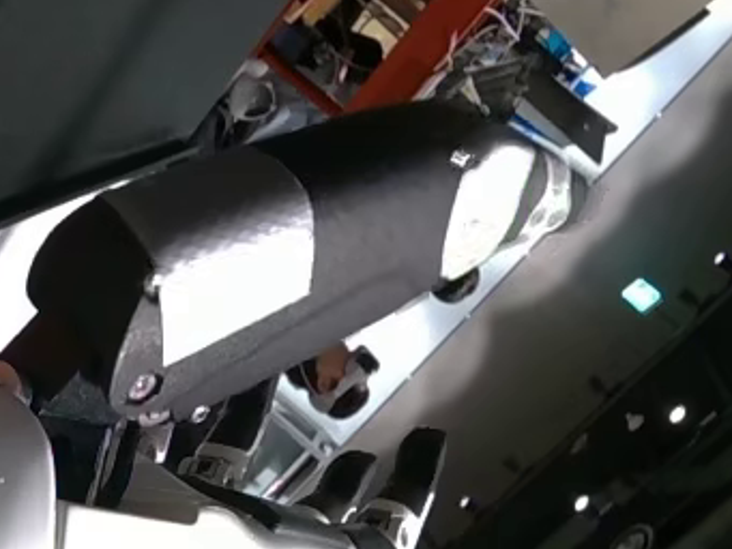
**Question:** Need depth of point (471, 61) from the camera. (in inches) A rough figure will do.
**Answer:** It's about 70 in away.

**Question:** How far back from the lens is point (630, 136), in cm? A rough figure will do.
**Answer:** It's roughly 461 cm from the lens.

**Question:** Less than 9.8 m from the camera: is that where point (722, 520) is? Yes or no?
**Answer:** Yes.

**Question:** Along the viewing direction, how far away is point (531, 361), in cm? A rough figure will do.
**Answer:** Around 507 cm.

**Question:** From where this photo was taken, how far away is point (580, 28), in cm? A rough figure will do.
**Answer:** Roughly 208 cm from the viewpoint.

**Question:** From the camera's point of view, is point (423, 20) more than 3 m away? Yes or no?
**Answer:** No.

